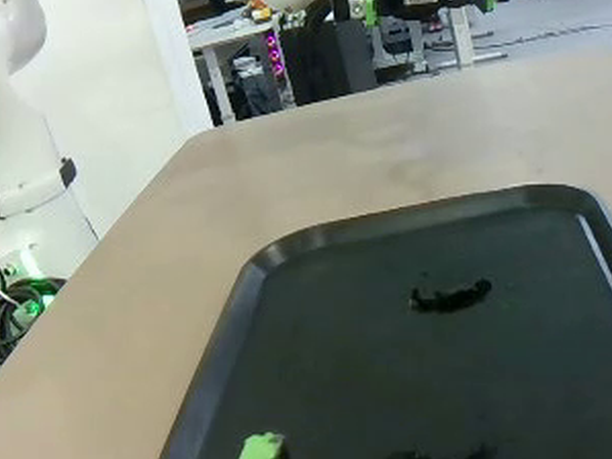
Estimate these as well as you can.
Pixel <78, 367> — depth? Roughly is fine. Pixel <78, 367> sits about 50 centimeters away.
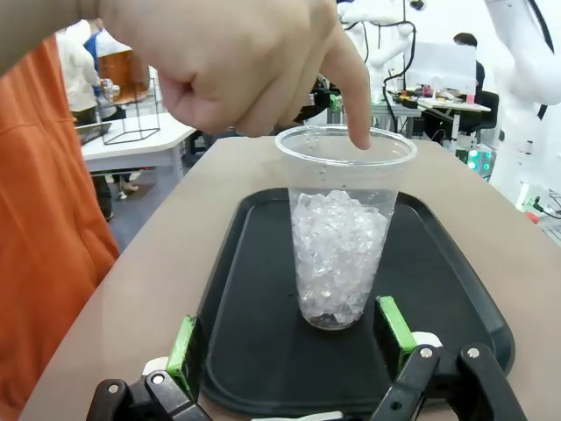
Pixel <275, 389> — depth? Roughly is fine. Pixel <275, 389> sits about 20 centimeters away.
